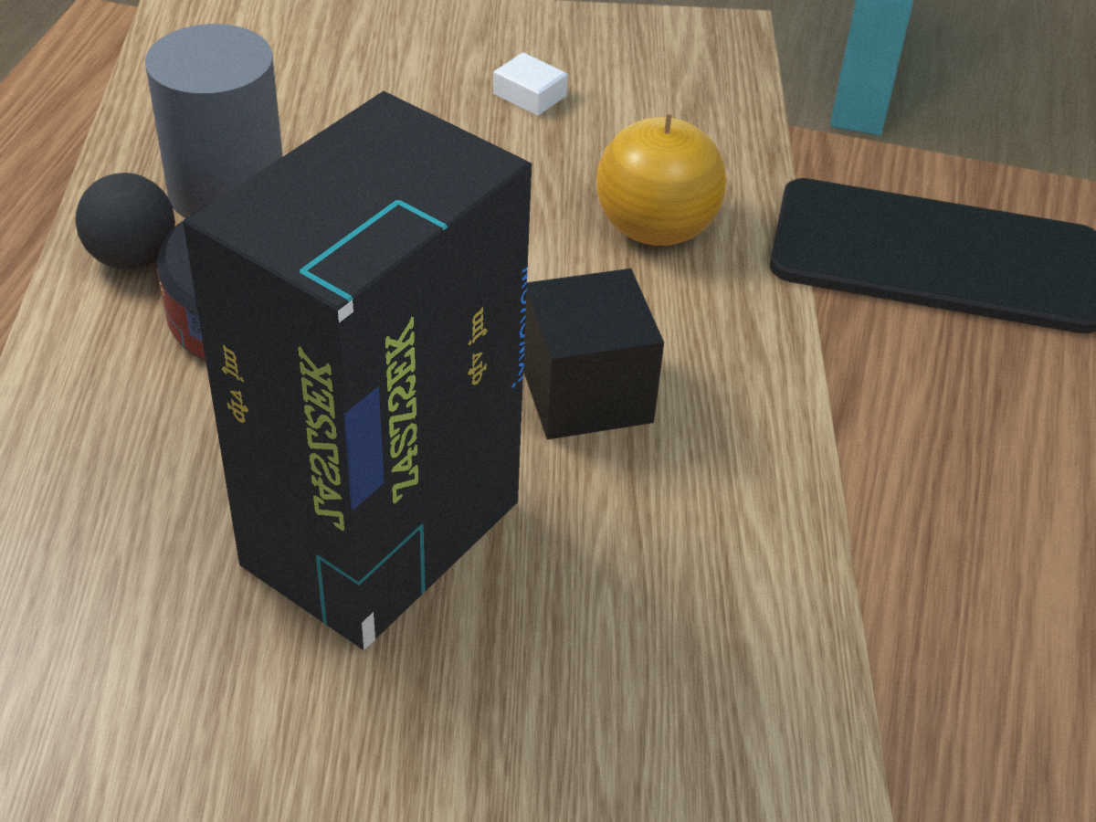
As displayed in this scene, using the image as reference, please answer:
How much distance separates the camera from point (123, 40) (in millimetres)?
824

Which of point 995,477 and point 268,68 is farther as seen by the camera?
point 268,68

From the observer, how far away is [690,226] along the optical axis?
2.276ft

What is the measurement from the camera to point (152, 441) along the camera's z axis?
0.620 metres

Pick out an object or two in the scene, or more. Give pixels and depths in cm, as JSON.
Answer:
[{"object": "block", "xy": [591, 353], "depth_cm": 60.0}, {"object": "cylinder", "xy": [213, 110], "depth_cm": 67.1}]

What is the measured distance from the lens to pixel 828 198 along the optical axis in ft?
2.418

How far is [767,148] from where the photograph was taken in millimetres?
778

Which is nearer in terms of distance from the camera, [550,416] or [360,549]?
[360,549]

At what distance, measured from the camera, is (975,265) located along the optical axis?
2.318 feet

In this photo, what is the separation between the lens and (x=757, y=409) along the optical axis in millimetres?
647

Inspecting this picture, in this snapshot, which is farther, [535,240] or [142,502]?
[535,240]

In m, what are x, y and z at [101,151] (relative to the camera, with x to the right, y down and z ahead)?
(-0.219, -0.128, 0.753)

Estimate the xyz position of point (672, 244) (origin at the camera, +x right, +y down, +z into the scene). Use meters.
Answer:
(0.058, -0.077, 0.711)

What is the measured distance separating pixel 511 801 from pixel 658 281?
27.5 cm

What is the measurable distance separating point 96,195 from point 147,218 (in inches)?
0.94

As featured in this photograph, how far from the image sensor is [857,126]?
6.746 feet

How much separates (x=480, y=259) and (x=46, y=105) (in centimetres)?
38.8

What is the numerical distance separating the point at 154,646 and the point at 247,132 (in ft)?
0.818
